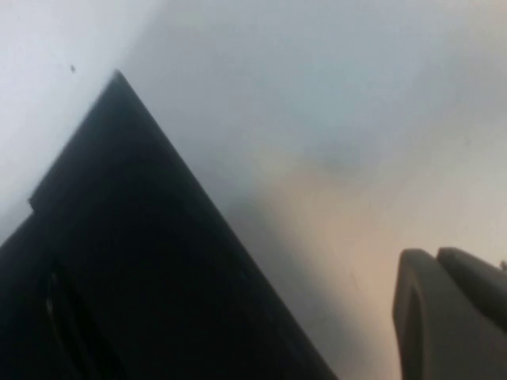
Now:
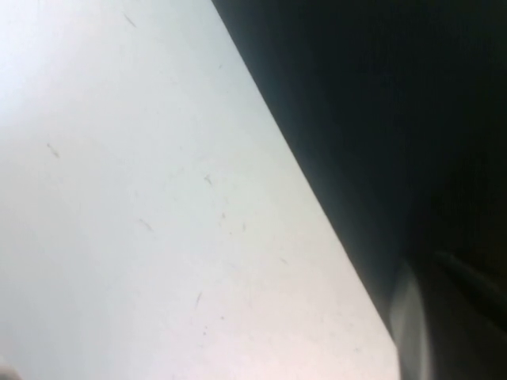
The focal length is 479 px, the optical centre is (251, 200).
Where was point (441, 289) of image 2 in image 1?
on the gripper
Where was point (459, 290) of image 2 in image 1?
on the gripper
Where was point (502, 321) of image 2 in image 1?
on the gripper
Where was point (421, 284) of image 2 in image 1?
on the gripper
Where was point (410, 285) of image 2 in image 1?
on the gripper
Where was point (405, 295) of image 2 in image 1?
on the gripper
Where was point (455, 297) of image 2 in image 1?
on the gripper
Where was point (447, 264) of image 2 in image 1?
on the gripper
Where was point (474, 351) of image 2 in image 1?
on the gripper
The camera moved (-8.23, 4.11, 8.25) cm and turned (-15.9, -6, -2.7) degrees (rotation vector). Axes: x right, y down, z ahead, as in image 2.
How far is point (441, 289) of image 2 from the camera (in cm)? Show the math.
Match in image 1: it moves with the camera, so can't triangulate
Depth by eye ≈ 9.4 cm
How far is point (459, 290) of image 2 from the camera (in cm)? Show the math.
Match in image 1: it moves with the camera, so can't triangulate
Depth by eye ≈ 9.4 cm
